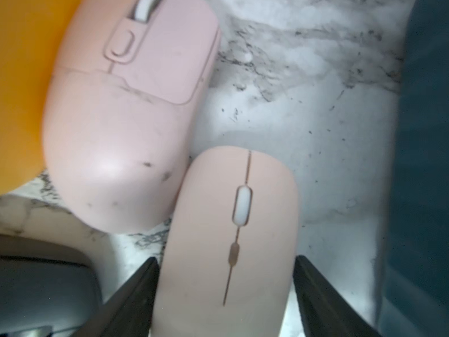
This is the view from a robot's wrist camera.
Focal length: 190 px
Q: fingers to the pale pink mouse near <229, 231> how far
a: 9.4 centimetres
b: 3.2 centimetres
c: 5.5 centimetres
d: 16.1 centimetres
A: b
